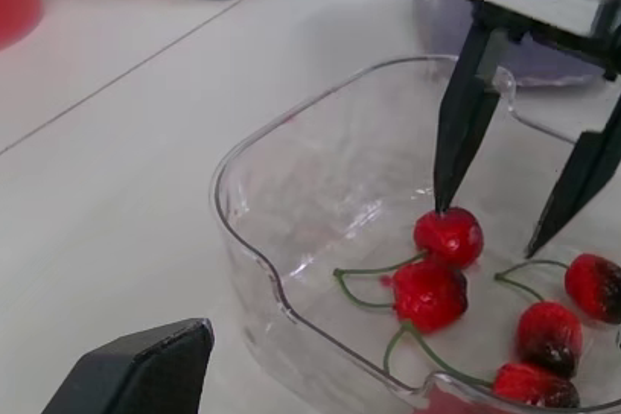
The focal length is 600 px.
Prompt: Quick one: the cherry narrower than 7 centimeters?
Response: yes

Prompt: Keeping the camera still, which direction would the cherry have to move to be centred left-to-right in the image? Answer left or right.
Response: left

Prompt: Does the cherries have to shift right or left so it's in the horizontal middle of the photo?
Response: left

